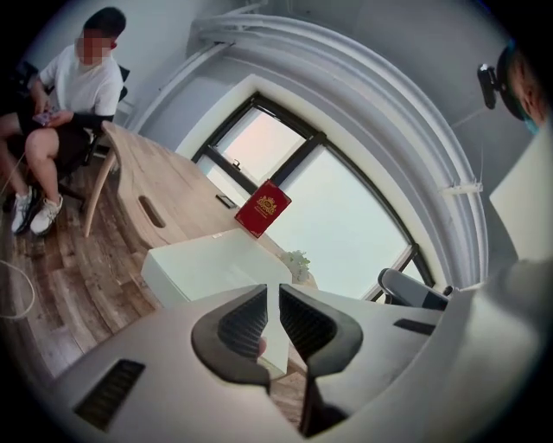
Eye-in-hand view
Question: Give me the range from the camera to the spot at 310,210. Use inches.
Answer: 50.4 in

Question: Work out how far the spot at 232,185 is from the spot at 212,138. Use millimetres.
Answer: 601 mm

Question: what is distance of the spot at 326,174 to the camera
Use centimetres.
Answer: 124.7 cm

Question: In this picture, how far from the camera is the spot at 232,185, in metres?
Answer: 1.311 m

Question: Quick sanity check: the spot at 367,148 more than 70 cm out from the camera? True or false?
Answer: true

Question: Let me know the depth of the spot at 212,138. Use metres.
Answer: 1.233 m

